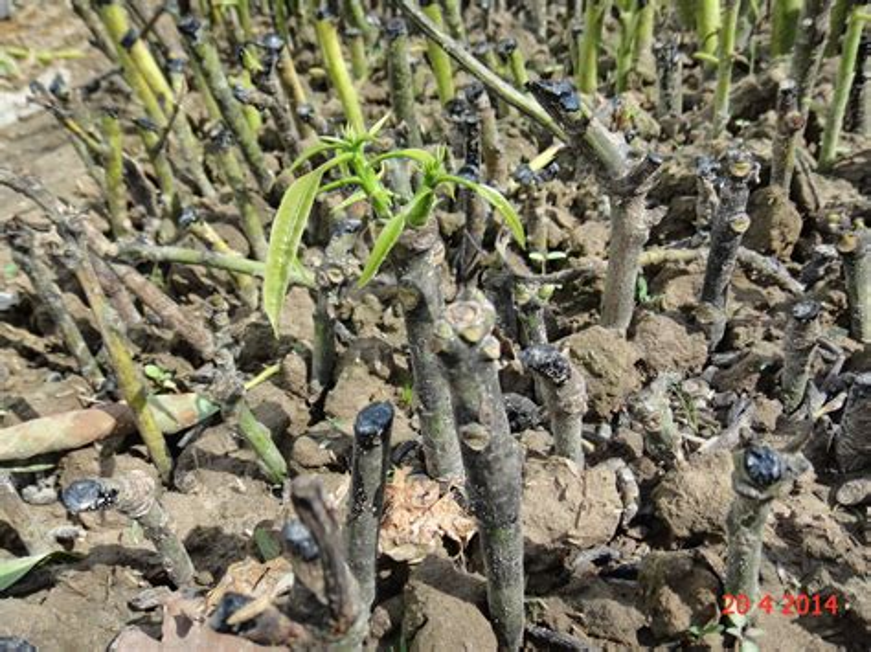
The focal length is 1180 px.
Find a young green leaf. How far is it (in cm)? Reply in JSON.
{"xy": [287, 241], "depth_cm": 33.2}
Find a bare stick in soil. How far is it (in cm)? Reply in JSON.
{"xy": [618, 190], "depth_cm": 41.5}
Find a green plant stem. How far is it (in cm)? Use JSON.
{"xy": [425, 362], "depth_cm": 37.8}
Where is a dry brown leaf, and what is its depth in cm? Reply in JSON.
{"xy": [419, 518], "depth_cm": 39.1}
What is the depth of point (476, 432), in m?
0.309
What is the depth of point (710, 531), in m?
0.383
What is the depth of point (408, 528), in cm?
38.8
